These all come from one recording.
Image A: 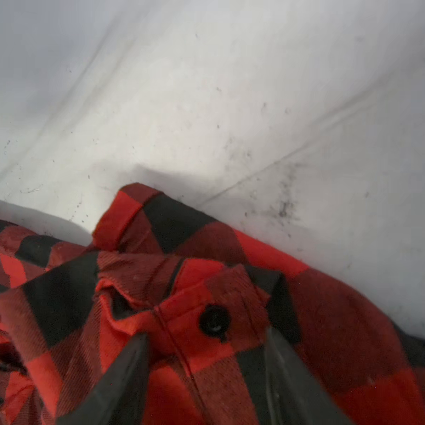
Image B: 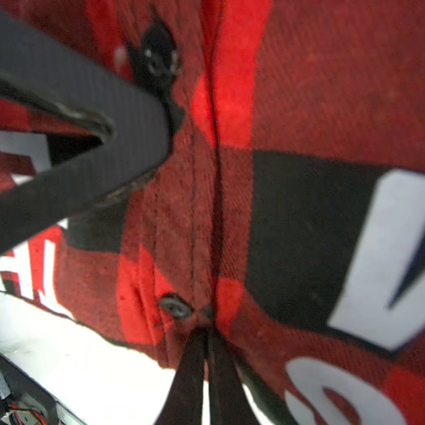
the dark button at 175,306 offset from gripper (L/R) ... Left 0.9 cm
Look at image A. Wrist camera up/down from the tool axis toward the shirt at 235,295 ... Up
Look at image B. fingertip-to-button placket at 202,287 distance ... 3.0 cm
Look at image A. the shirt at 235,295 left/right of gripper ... Right
